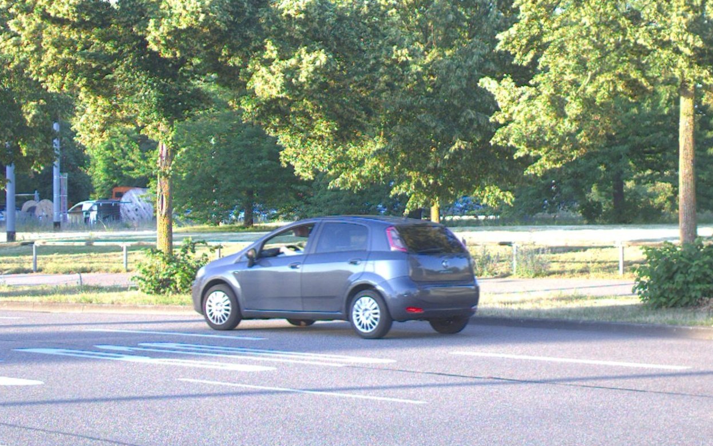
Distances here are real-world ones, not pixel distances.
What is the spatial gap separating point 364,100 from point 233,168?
44609 millimetres

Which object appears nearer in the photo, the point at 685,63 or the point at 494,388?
the point at 494,388

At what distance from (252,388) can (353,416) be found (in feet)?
7.93

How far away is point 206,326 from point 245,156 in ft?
173

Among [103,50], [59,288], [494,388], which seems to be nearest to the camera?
[494,388]

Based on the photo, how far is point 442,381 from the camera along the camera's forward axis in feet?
57.5

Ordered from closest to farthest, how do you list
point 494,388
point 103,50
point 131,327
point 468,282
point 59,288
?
point 494,388 → point 468,282 → point 131,327 → point 103,50 → point 59,288

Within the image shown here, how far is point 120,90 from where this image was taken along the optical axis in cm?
3467

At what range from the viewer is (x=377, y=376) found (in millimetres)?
18208

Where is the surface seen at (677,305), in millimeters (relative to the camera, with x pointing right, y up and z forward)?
(4404, -1129, 26936)

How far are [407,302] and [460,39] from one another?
53.1ft

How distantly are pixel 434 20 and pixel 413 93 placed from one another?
19.3ft

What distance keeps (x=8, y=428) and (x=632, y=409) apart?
16.0ft

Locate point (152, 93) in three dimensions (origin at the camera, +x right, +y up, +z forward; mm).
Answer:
(-3492, 2194, 33456)

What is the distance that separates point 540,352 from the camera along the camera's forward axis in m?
21.3

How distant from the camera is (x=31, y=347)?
848 inches

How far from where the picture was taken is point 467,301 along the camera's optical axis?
22935 mm

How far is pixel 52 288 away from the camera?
3612 centimetres

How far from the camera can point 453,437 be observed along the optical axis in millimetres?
13178

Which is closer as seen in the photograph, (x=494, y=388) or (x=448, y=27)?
(x=494, y=388)

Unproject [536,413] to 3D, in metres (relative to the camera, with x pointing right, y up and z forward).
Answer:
(1.36, -1.43, 14.81)

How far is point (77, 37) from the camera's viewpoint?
33.3m

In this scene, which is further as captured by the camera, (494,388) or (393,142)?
(393,142)
